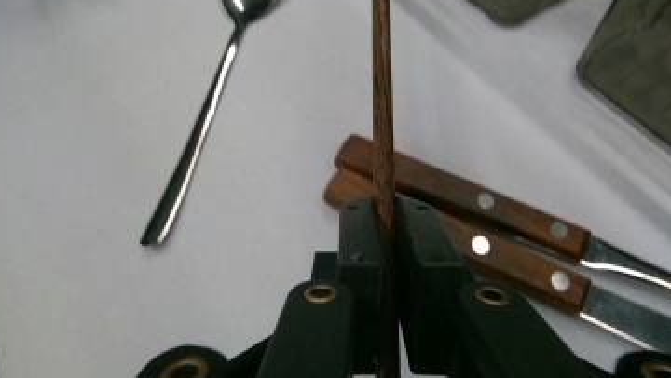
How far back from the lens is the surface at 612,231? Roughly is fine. It's about 15 cm away.
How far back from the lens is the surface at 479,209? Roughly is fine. It's about 15 cm away.
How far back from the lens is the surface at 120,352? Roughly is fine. It's about 14 cm away.
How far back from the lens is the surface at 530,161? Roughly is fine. It's about 16 cm away.
